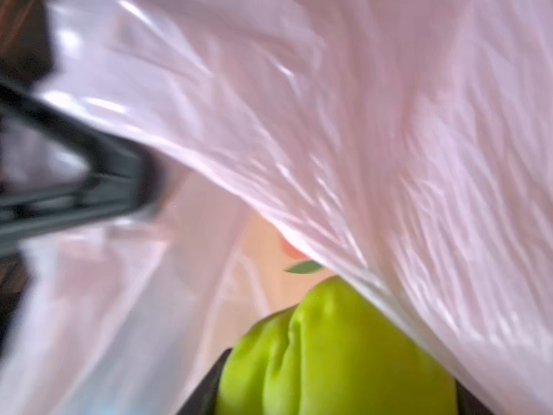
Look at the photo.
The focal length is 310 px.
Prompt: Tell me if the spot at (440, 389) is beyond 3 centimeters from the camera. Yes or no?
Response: yes

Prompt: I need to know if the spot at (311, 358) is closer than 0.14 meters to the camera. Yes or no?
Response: yes

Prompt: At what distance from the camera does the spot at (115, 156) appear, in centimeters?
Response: I'd say 8.4 centimeters.

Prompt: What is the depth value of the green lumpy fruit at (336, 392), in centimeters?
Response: About 6.5 centimeters from the camera.

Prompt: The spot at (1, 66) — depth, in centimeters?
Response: The depth is 8.9 centimeters.

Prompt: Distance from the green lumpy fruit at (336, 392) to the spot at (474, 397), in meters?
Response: Estimated: 0.033 meters.

